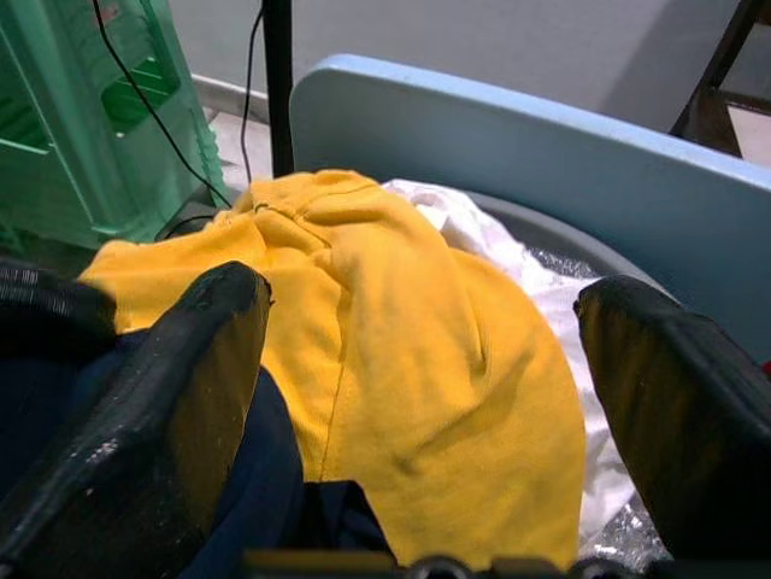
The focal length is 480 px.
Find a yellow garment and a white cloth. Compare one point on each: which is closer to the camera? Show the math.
Yellow garment: pixel (422, 373), depth ≈ 16.8 cm
White cloth: pixel (470, 229), depth ≈ 21.5 cm
Comparison: 16.8 < 21.5
Closer to the camera: yellow garment
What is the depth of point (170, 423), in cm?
5.9
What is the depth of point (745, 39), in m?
0.72
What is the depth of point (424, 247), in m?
0.20
